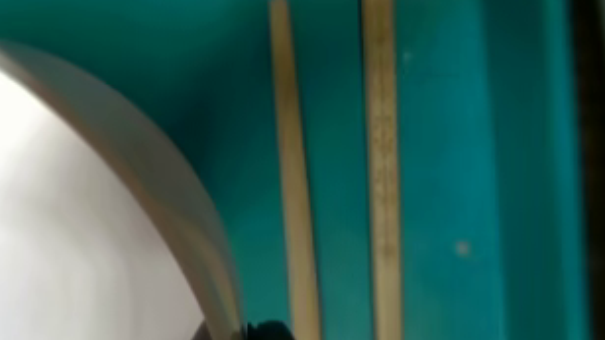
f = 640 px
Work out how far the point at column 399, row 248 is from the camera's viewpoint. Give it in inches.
I'd estimate 6.4 in.
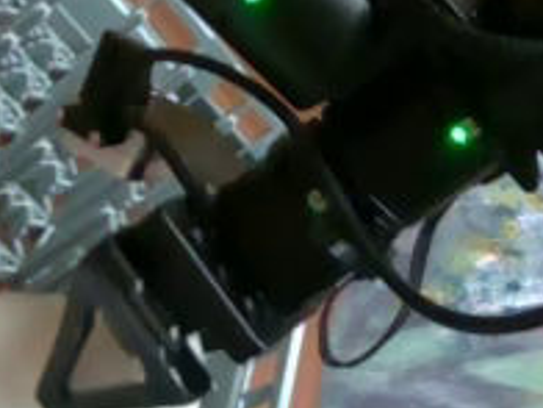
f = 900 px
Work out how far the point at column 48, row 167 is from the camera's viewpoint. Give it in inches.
I'd estimate 24.3 in.
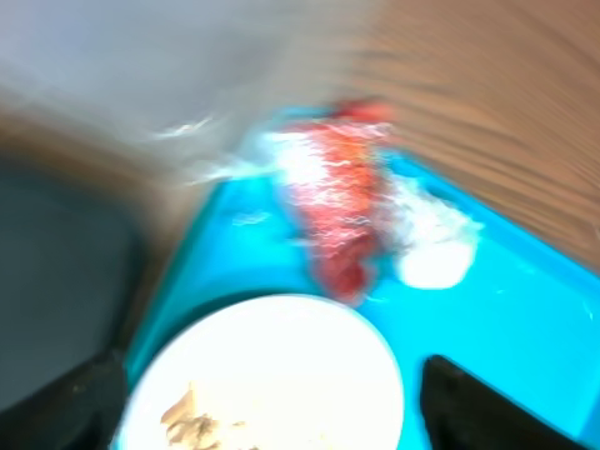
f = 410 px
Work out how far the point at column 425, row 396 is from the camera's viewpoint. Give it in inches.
I'd estimate 3.7 in.
